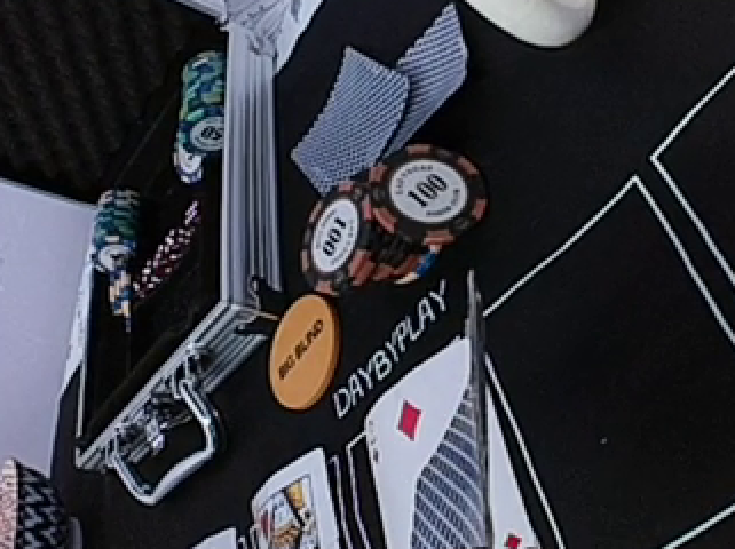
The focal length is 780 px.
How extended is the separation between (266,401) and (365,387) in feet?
0.242

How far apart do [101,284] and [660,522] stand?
0.441 m

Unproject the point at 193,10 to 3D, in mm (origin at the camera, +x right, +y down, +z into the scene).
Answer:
(-110, -158, 453)

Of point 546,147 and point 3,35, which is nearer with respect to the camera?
point 546,147

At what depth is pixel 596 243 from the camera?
213 millimetres

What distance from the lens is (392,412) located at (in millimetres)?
257

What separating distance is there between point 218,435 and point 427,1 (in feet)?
0.714

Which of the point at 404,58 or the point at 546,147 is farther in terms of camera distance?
the point at 404,58

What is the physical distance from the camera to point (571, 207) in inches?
8.85

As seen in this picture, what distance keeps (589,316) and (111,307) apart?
370mm

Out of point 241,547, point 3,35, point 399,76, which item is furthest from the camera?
point 3,35

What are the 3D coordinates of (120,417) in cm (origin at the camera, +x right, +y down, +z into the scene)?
(-13.4, 7.8, 40.6)

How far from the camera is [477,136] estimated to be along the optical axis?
0.272 metres

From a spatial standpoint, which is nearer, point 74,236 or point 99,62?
point 99,62

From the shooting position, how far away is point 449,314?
25.6 centimetres

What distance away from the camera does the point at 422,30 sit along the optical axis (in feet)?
1.055

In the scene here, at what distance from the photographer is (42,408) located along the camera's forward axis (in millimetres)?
706

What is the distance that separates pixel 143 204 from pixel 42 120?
0.304 ft

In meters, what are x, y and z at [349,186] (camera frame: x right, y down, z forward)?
(-0.006, -0.030, 0.270)

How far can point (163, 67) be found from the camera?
0.486m

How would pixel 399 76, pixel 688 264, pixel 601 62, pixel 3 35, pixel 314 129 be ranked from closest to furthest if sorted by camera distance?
pixel 688 264, pixel 601 62, pixel 399 76, pixel 314 129, pixel 3 35

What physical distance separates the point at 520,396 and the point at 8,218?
2.180 feet

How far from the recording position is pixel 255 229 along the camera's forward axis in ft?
1.196
